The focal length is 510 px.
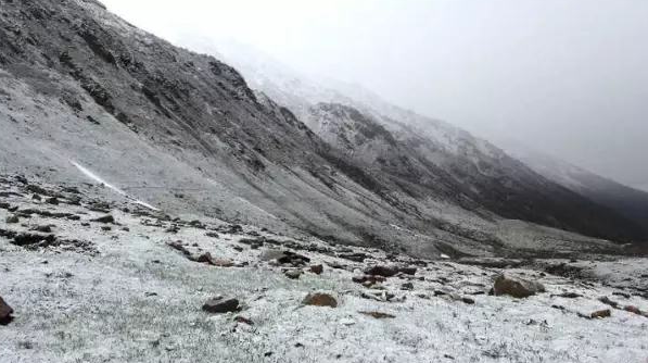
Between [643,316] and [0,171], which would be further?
[0,171]

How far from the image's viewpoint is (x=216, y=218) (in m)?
51.9

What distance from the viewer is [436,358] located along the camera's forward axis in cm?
1276

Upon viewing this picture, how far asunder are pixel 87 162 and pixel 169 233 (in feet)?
93.8

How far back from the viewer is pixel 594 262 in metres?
68.6

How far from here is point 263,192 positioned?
7598 cm

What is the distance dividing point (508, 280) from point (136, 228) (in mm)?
20458

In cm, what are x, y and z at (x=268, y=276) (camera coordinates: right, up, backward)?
(-247, -424, -2250)

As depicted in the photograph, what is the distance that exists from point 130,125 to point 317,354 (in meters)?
67.6

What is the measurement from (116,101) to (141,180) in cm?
2825

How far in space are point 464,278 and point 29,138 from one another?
44477 millimetres

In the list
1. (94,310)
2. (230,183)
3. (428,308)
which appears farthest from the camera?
(230,183)

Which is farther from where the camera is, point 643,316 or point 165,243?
point 165,243

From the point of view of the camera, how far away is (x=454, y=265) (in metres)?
50.4

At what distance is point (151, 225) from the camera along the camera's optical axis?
31.7m

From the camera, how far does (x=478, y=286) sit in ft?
90.0

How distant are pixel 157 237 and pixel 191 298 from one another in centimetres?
1185

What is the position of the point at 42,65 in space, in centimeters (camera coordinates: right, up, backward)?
(-4048, 1663, -7269)

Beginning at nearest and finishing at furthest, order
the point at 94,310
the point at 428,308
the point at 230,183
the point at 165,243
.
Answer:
1. the point at 94,310
2. the point at 428,308
3. the point at 165,243
4. the point at 230,183

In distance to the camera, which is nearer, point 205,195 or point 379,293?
point 379,293

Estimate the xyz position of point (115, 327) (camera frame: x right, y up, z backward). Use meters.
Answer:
(-5.38, -3.77, -12.97)

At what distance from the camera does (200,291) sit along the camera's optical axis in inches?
709

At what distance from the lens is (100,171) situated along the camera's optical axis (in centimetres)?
5281
